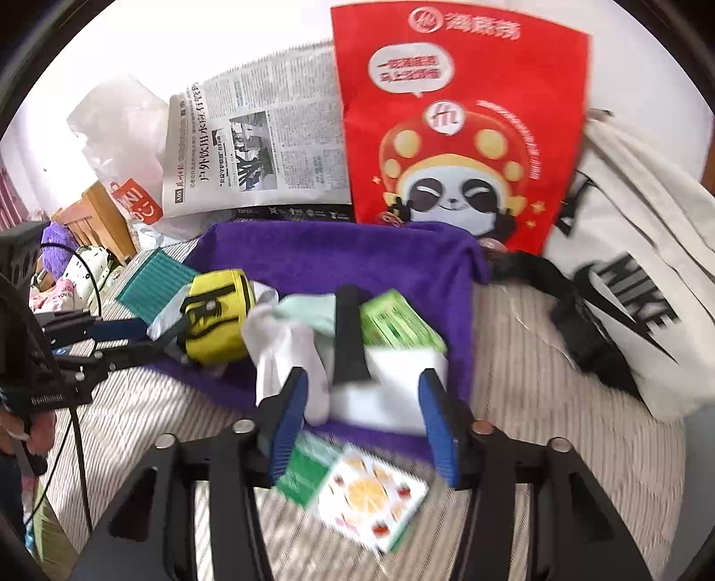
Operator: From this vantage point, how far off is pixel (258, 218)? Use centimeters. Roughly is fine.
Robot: It's 39 centimeters away.
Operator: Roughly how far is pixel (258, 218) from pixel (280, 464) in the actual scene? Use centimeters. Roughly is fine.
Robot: It's about 39 centimeters.
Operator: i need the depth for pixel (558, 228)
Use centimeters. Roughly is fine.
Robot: 22 centimeters.
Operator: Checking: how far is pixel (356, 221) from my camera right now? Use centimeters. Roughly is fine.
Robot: Maybe 32 centimeters.
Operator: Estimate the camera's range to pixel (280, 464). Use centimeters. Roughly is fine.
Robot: 7 centimeters or so.
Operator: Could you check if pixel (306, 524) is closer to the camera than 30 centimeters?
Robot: Yes.
